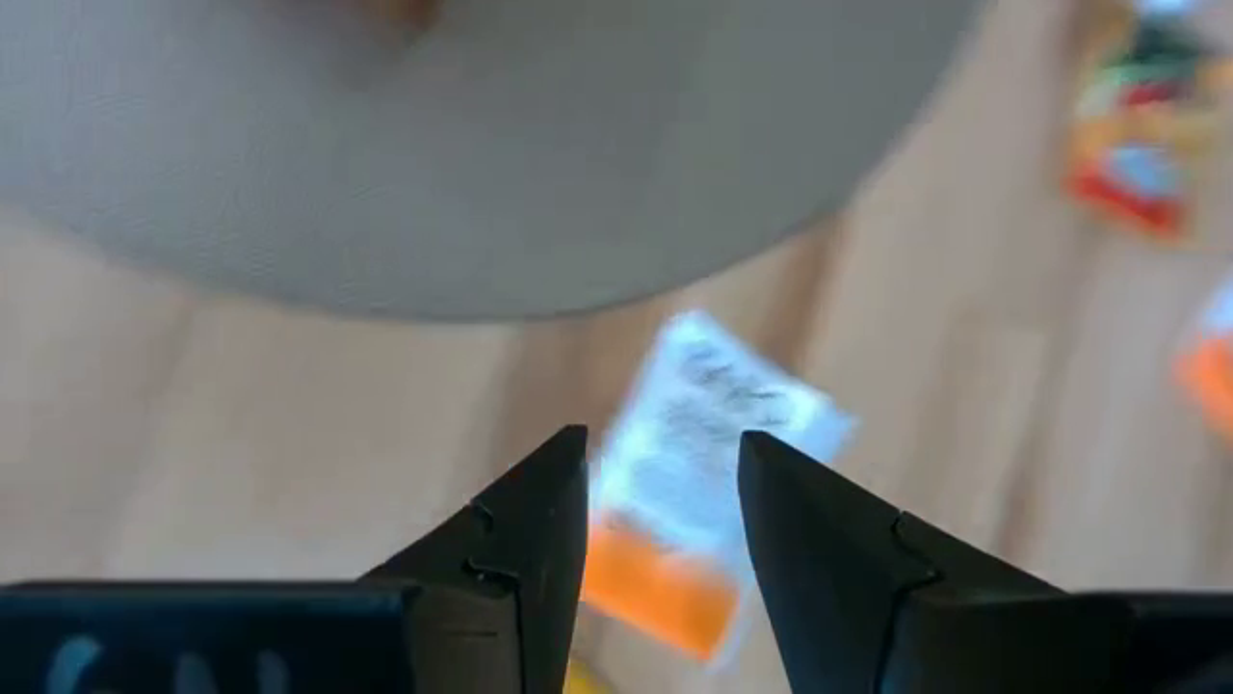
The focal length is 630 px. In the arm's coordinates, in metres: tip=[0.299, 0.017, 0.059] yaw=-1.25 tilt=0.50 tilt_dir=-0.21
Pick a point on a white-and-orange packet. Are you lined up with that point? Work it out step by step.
White-and-orange packet: pixel (696, 453)
Where the gripper would land: (603, 442)
Error right in the image ≈ 0.026 m
Error up in the image ≈ -0.003 m
Image right, in the arm's axes = (cos(yaw), sin(yaw)) = (cos(-1.25), sin(-1.25)) = (0.315, -0.949)
Image up, in the arm's axes = (-sin(yaw), cos(yaw)) = (0.949, 0.315)
Move = error right × image right + error up × image up = 0.026 × (0.315, -0.949) + (-0.003) × (0.949, 0.315) = (0.005, -0.026) m
Target = tip + move = (0.299, 0.017) + (0.005, -0.026) = (0.304, -0.009) m
Distance to move = √(0.005² + (-0.026)²) = 0.026 m
Lined up (within 0.02 m)? 0.026 ≥ 0.02, so no
